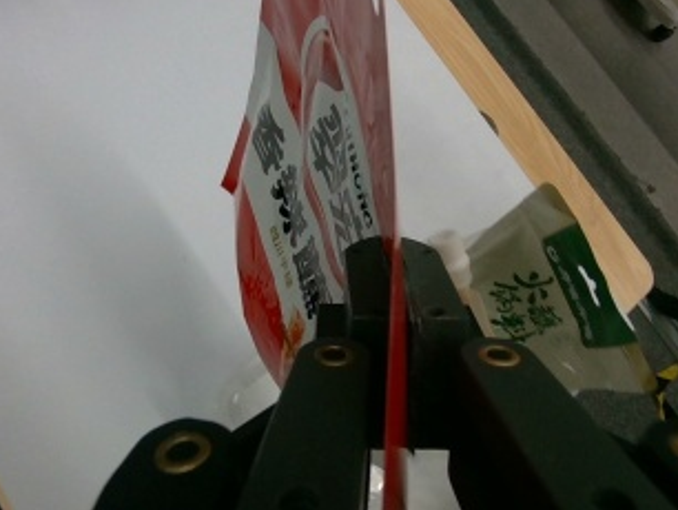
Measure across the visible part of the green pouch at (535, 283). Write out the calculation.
Physical size: about 12.4 cm
Endpoints: (501, 219), (590, 388)
Size in pixels = sqrt((590 - 501)^2 + (388 - 219)^2) = 191 px
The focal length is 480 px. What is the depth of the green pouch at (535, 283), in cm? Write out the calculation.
Distance = focal length * physical size / size in pixels = 480 * 12.4 / 191 = 31.2 cm
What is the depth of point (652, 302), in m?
1.280
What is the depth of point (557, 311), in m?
0.317
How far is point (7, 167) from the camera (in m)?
0.348
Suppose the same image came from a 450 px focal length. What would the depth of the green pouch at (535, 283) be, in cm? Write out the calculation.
Distance = focal length * physical size / size in pixels = 450 * 12.4 / 191 = 29.2 cm
